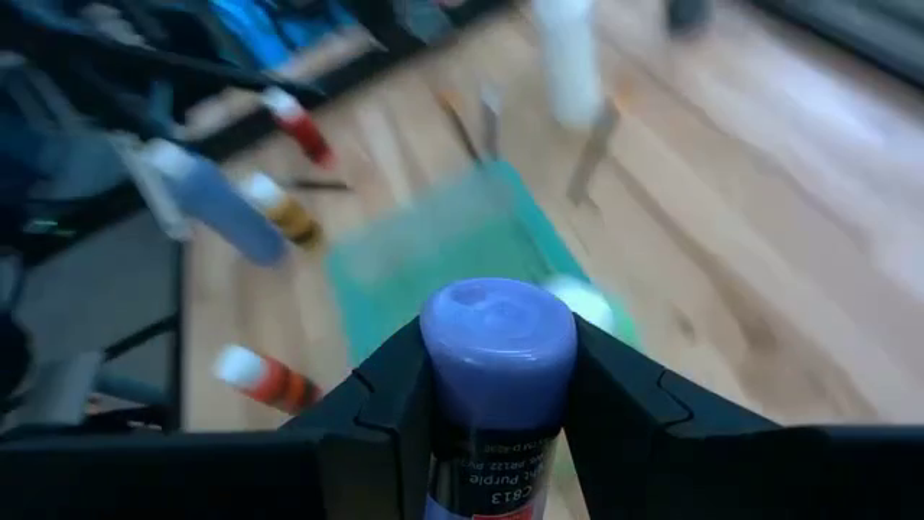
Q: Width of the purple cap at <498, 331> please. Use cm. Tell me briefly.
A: About 2.6 centimetres, judging by the image.
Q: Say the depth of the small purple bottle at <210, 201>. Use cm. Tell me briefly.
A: Depth: 45.0 centimetres.
